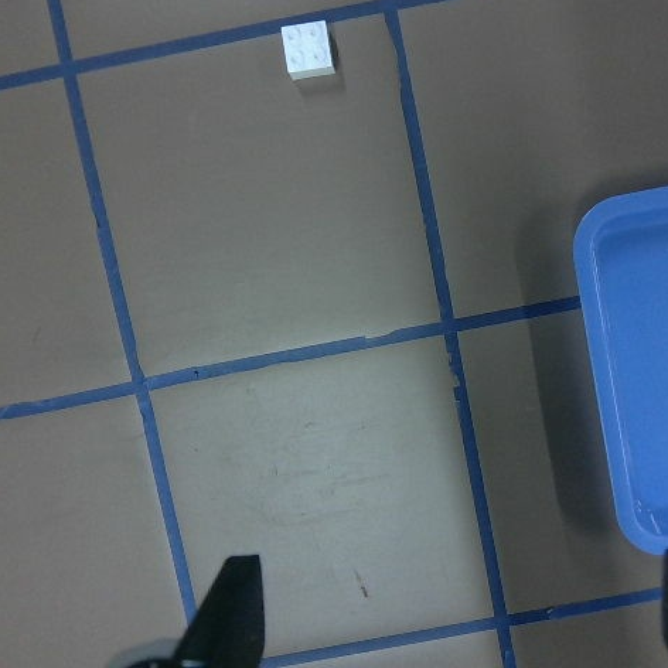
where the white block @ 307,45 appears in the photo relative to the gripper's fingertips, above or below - above
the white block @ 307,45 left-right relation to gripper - left
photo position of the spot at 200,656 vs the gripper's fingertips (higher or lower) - lower
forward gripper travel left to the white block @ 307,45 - 31.9 cm
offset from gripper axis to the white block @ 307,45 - 8.4 cm to the left, 21.9 cm up
